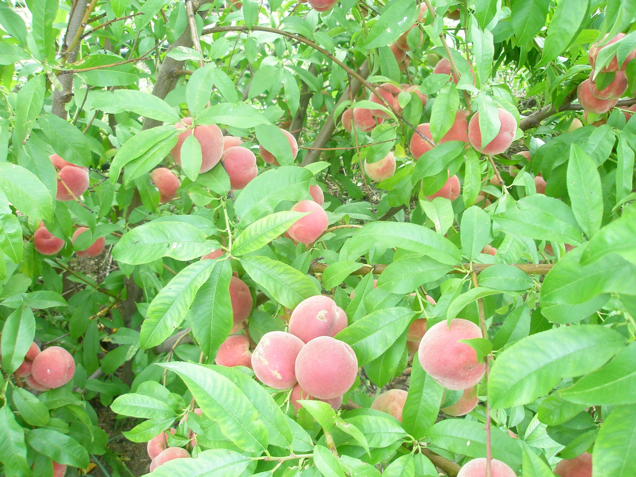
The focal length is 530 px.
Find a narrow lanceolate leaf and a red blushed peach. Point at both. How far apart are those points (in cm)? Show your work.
Narrow lanceolate leaf: at (549, 361), depth ≈ 42.3 cm
Red blushed peach: at (451, 354), depth ≈ 53.6 cm
Difference in the image plane ≈ 5.4 cm
Depth difference = 53.6 - 42.3 = 11.3 cm
Total distance = √(difference in the image plane² + depth difference²) = √(5.4² + 11.3²) = 12.5 cm
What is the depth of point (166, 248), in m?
0.602
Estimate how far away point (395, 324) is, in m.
0.588
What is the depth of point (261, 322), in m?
0.743
